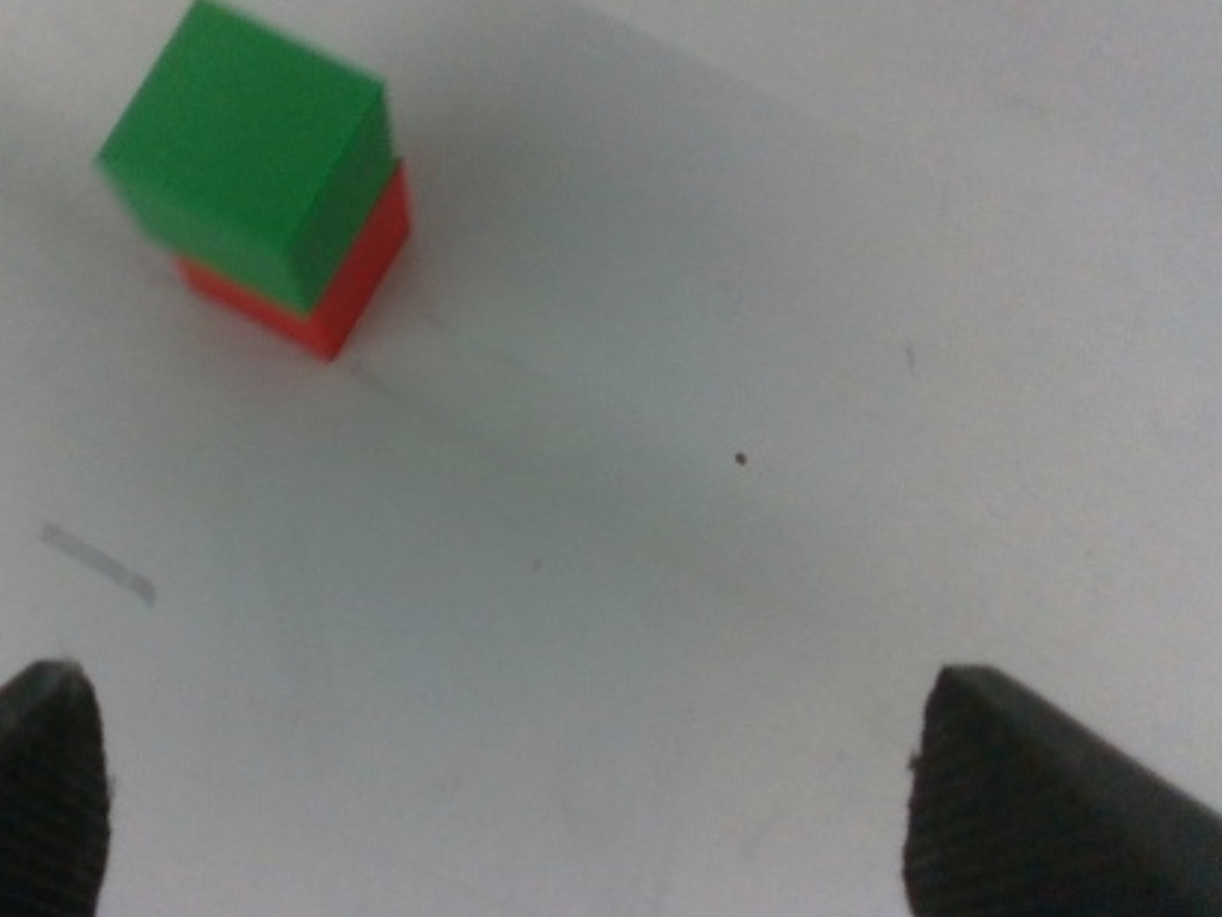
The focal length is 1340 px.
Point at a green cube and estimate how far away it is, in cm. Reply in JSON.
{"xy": [247, 158], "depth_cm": 31.6}
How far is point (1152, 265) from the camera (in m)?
0.410
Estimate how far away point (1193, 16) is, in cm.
43.2
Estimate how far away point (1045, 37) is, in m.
0.432
